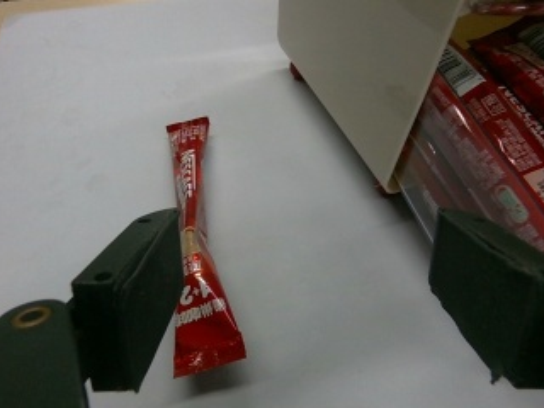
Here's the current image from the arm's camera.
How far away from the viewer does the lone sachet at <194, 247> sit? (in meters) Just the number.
0.152
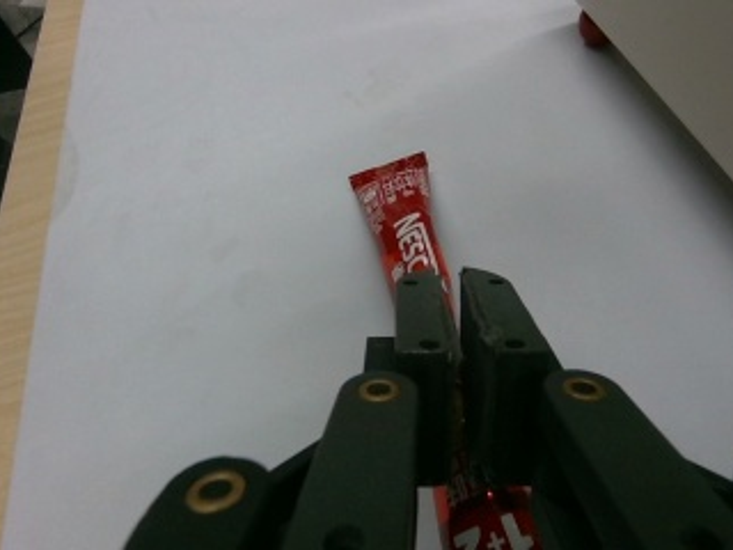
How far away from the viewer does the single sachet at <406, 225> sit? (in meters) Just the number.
0.142
